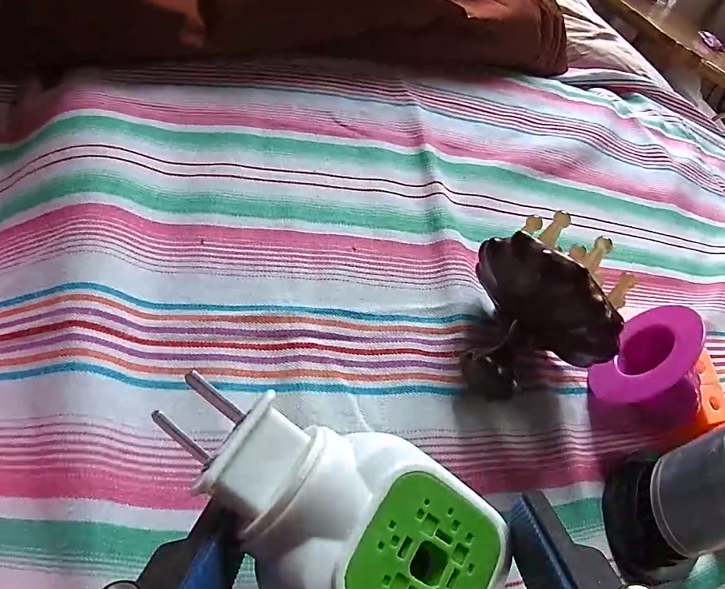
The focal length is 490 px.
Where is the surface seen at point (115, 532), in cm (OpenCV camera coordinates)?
(-6.8, 6.2, 10.9)

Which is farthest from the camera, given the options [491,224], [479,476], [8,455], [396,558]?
[491,224]

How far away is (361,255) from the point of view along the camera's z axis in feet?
0.651

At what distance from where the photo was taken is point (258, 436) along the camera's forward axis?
0.291 ft

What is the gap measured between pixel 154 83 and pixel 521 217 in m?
0.210

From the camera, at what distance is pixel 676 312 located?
0.178m

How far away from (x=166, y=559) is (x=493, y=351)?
12.4 centimetres

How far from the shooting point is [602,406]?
187 millimetres

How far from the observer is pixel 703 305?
9.77 inches

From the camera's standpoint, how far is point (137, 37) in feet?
0.746

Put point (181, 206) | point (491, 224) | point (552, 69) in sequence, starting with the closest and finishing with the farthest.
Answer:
point (181, 206), point (491, 224), point (552, 69)

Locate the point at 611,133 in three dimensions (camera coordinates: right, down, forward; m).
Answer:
(0.190, -0.132, 0.334)

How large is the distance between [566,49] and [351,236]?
1.281 feet

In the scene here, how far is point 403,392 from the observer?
166 millimetres

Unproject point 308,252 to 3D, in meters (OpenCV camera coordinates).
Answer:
(-0.021, -0.016, 0.192)

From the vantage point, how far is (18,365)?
5.17 inches

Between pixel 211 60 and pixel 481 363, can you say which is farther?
pixel 211 60

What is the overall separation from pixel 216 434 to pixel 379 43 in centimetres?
26.1

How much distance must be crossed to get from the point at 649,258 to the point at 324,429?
0.248 m

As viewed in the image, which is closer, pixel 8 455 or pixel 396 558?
pixel 396 558

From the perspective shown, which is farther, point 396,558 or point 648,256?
point 648,256

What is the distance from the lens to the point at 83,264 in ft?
0.501

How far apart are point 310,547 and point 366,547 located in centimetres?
1.1
